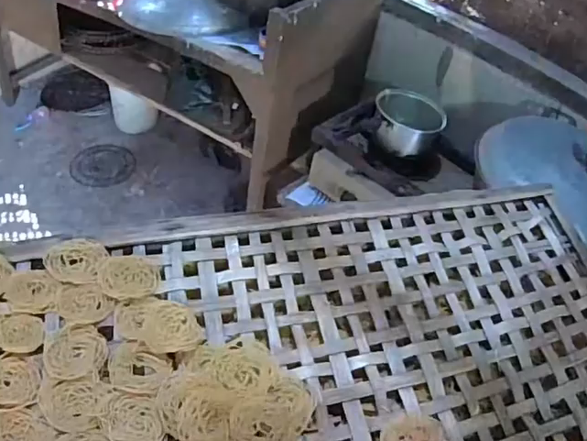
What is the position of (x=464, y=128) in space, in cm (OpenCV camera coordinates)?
(48.5, -26.6, 154.0)

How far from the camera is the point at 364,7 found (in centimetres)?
144.1

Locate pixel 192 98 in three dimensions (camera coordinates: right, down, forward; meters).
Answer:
(-0.288, -0.354, 1.584)

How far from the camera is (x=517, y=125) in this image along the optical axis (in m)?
1.157

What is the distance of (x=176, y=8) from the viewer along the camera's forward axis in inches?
55.75

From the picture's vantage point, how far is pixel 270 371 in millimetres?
559

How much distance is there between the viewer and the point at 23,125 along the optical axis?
2096 millimetres

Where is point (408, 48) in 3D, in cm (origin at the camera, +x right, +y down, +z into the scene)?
(34.1, -51.1, 158.5)

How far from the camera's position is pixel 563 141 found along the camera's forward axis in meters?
1.128

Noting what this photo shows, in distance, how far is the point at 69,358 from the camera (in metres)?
0.540

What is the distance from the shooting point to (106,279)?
611mm

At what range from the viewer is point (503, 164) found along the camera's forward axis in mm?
1091
